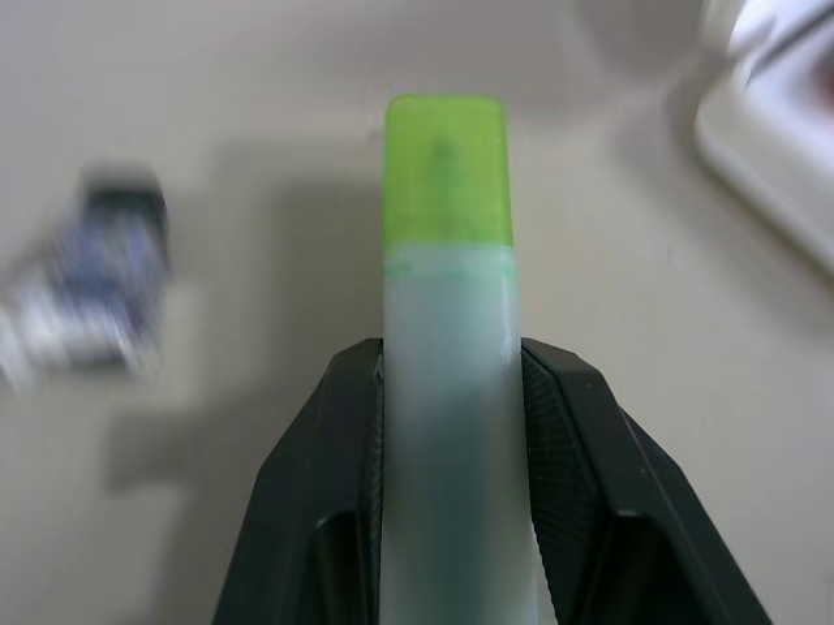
depth of the green cap located at (447,176) = 9.7 centimetres.
width across the green cap located at (447,176) = 2.4 centimetres.
